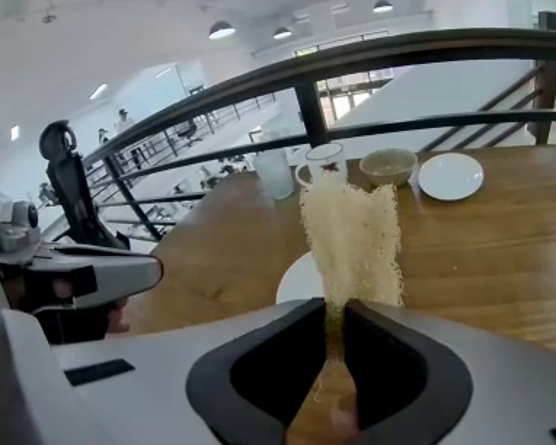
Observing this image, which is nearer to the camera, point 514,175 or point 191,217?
point 514,175

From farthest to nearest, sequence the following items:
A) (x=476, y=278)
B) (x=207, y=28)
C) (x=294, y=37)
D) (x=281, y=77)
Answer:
(x=294, y=37) > (x=207, y=28) > (x=281, y=77) > (x=476, y=278)

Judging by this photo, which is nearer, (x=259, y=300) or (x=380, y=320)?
(x=380, y=320)

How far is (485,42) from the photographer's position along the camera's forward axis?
25.3 cm

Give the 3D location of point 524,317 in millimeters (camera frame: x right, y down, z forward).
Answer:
(248, 117, 136)

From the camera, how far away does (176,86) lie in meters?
4.29

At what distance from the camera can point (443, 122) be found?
43.5cm

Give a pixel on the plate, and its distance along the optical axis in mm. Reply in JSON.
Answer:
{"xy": [299, 279], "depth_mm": 313}

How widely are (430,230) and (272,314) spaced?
0.30 m

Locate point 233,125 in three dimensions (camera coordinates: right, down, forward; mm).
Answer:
(-1003, -1991, 4501)

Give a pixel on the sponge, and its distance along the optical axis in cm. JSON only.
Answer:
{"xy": [351, 239], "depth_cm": 10.7}

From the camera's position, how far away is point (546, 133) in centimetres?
91.9

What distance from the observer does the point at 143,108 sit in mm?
4127

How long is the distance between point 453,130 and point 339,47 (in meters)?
1.73

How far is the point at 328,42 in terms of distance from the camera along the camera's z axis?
12.883 feet

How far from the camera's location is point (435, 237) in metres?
0.27

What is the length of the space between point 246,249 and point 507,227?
0.44 m

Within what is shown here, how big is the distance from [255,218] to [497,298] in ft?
1.47

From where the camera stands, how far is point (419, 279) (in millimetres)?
237
